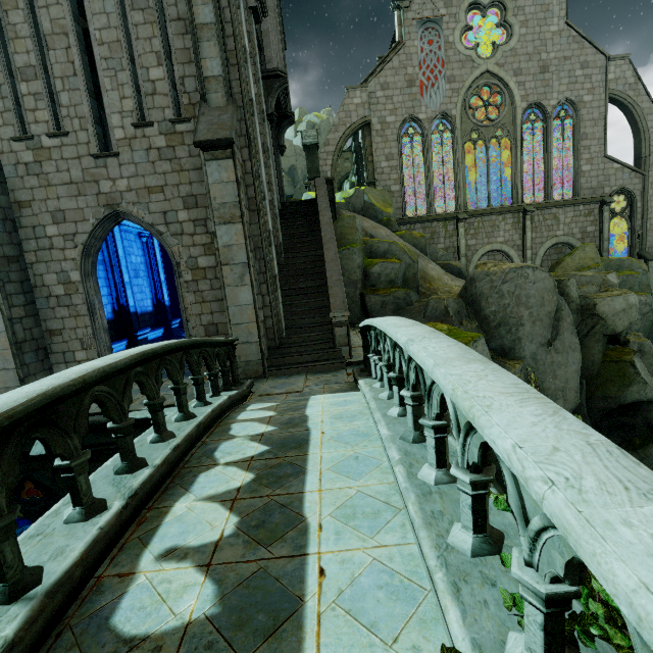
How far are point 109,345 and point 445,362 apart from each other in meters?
11.0

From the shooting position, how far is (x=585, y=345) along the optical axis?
11.1 metres

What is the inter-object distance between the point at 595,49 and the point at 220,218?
30.6 metres

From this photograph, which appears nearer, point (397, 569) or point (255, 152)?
point (397, 569)

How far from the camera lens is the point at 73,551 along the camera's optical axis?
2410 mm

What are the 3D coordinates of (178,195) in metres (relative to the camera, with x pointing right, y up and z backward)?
(-4.19, 3.70, -9.21)

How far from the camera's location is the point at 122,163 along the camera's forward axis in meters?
9.06

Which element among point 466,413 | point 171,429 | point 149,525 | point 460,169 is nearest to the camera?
point 466,413

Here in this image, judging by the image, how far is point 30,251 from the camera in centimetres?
940

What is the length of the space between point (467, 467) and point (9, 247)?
40.2 feet

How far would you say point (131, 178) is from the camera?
9125 mm

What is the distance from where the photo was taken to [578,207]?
24078 mm

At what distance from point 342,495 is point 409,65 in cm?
2841

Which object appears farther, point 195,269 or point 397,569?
point 195,269

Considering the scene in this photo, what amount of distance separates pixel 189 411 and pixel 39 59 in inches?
423

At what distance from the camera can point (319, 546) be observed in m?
2.57

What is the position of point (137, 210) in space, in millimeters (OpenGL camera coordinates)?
(-5367, 3284, -9258)

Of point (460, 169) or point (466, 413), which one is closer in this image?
point (466, 413)

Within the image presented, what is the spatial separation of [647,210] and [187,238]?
105 ft

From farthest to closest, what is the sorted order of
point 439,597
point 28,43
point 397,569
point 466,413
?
point 28,43 → point 397,569 → point 439,597 → point 466,413

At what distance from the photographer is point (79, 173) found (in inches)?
358

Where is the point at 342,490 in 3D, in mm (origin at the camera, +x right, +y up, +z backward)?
(155, -1604, -3197)

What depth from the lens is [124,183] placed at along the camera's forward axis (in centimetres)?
915
